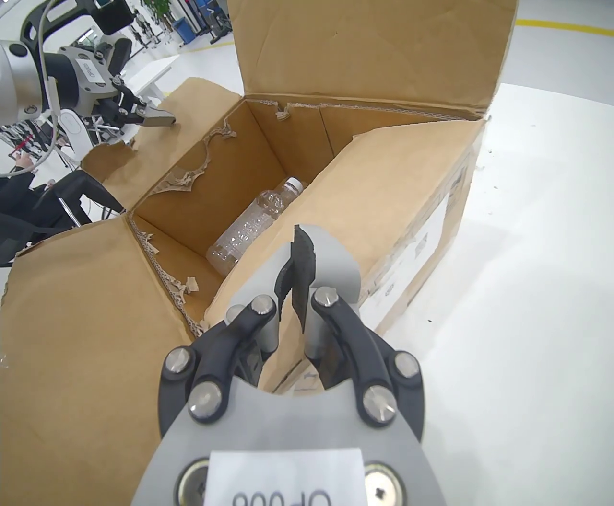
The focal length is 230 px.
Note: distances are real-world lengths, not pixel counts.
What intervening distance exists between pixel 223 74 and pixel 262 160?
3.392 meters

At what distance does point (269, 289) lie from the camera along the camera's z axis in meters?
0.095

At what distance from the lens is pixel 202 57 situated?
3.822 meters

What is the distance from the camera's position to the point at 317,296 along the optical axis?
85 mm

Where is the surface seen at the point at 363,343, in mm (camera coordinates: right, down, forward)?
(19, 32, 71)

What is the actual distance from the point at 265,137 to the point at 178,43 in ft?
21.017

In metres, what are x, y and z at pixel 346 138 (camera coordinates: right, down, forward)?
(0.050, -0.114, 0.256)

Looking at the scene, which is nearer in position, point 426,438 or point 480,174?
point 426,438

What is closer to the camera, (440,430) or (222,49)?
(440,430)

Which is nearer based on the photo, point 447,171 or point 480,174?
point 447,171

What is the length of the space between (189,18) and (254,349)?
642.1 cm

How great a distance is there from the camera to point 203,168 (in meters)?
0.323

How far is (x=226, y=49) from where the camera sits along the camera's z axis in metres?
3.506

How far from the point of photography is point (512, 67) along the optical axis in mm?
1145

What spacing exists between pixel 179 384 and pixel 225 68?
3858mm

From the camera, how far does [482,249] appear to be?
0.246 m

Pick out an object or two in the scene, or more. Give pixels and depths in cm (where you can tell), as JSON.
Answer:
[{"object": "white label", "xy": [421, 235]}, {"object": "small white tag", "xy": [89, 72], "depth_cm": 24.1}, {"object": "white sticker", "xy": [288, 479], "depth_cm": 4.2}]

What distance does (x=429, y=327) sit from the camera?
9.12 inches
